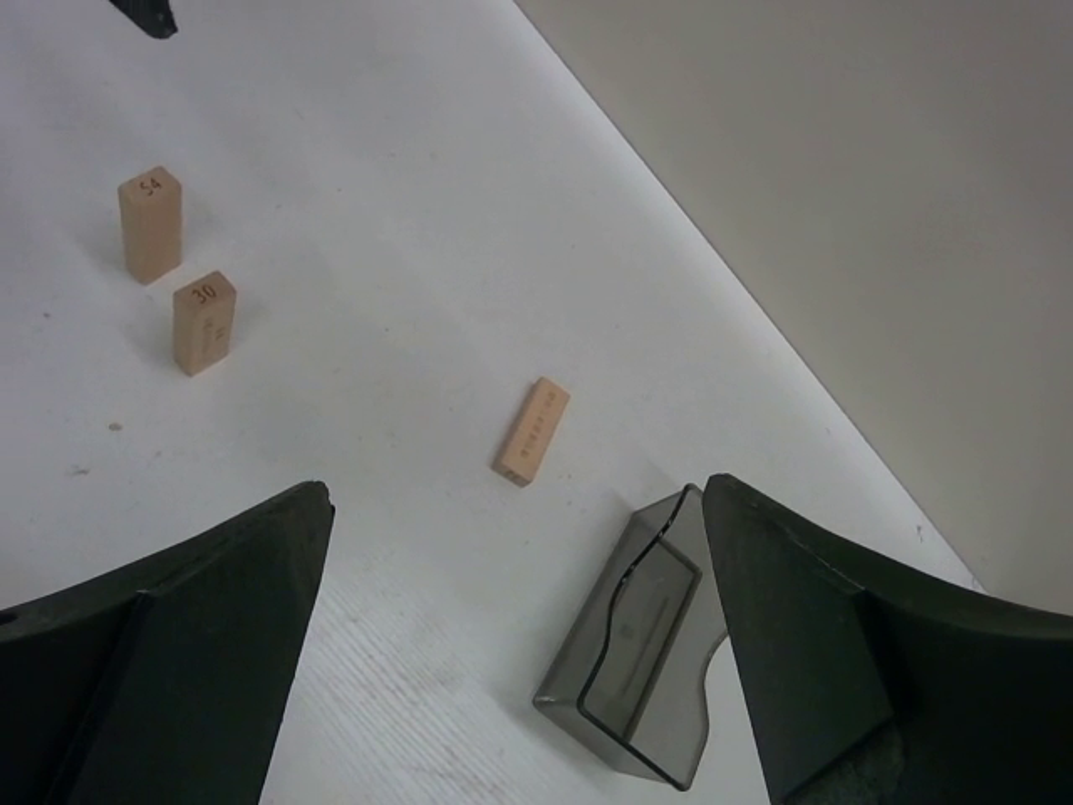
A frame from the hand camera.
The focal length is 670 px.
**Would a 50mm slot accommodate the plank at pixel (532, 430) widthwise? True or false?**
True.

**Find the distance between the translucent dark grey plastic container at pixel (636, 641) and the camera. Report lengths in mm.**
437mm or so.

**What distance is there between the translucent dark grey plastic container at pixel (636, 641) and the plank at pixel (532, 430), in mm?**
About 156mm apart.

